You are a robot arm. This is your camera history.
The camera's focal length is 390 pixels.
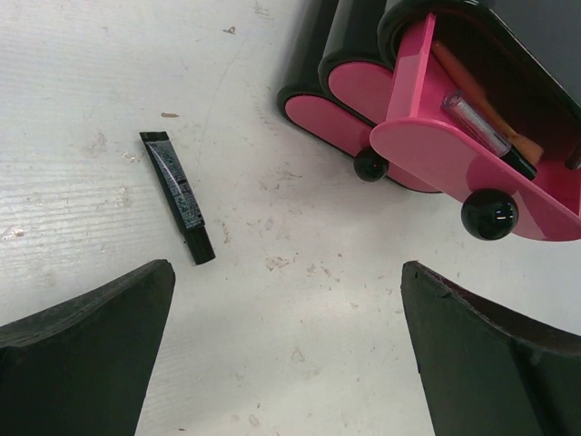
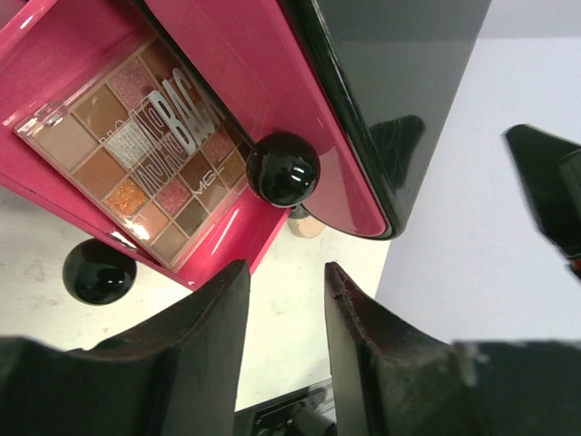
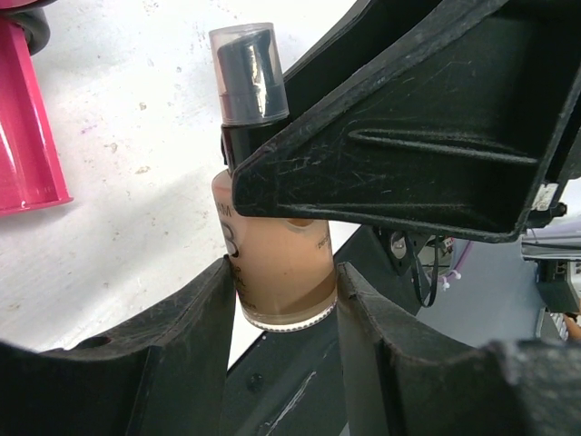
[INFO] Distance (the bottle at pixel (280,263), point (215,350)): 3.4 cm
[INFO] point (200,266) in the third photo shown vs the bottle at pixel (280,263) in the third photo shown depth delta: 16.7 cm
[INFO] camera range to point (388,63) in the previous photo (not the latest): 14.6 cm
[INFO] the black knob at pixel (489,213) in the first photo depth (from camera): 21.6 cm
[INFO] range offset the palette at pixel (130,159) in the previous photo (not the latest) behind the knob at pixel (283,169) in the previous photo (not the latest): 3.1 cm
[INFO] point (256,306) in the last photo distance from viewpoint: 13.1 cm
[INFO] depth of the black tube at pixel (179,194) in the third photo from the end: 27.0 cm
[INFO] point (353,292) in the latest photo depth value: 10.7 cm
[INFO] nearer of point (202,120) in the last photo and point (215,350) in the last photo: point (215,350) in the last photo
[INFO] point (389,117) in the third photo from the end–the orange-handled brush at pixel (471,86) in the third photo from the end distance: 8.7 cm
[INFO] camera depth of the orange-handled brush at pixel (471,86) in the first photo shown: 24.5 cm
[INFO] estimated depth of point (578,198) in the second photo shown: 16.6 cm
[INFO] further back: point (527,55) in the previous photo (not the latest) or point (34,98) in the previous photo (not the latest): point (527,55) in the previous photo (not the latest)
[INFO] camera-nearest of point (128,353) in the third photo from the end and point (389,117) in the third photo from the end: point (128,353) in the third photo from the end
